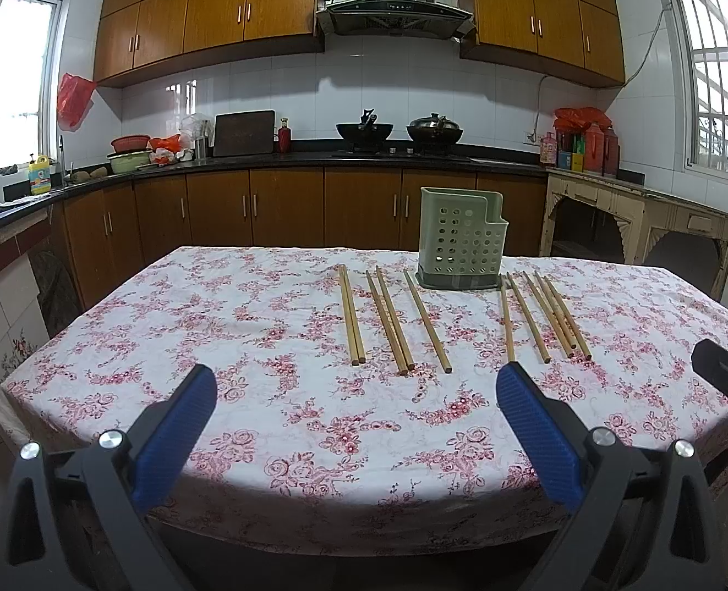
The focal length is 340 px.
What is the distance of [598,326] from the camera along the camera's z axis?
1.298 ft

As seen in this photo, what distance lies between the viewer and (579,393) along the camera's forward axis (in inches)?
10.99

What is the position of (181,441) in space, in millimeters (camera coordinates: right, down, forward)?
(-53, 44, 83)

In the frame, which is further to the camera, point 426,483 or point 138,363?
point 138,363

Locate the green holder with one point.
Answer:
(461, 240)

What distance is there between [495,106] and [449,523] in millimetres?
2341

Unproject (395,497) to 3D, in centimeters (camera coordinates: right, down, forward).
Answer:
(2.1, 13.7, 19.8)

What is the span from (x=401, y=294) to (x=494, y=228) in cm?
17.1

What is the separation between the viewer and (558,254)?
144.2 cm

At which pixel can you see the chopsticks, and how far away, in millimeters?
[397, 322], 404 millimeters

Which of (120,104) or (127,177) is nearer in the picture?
(127,177)

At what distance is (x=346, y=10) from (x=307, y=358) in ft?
6.028

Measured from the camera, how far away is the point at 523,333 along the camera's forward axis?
0.387 meters

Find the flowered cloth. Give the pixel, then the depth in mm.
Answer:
(228, 333), 369 mm

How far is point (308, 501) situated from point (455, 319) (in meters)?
0.292

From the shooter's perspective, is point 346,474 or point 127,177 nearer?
point 346,474

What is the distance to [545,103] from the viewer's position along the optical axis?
1.834m

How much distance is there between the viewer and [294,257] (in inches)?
24.22

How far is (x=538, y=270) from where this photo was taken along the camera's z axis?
1.941 ft

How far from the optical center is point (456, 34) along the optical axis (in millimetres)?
1599
